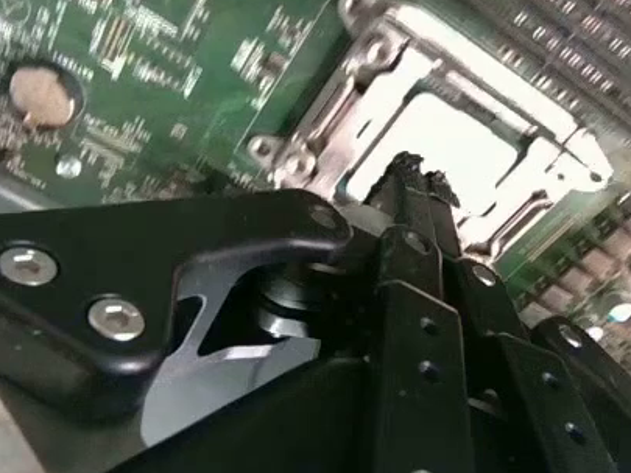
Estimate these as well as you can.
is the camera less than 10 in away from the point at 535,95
Yes
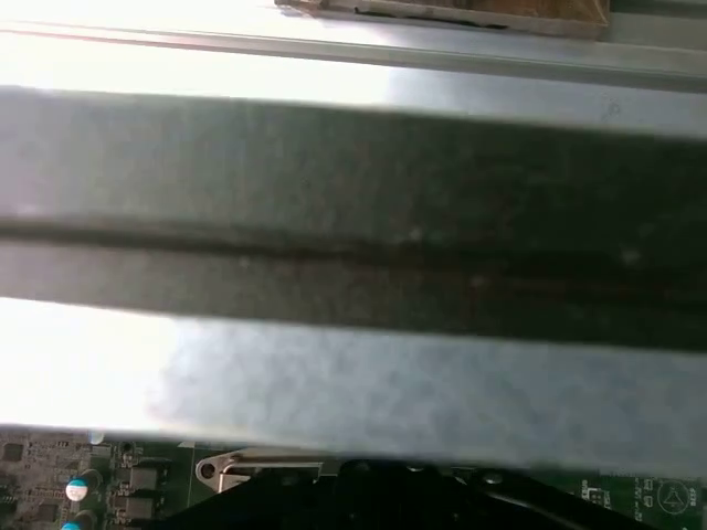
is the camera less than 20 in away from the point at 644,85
Yes
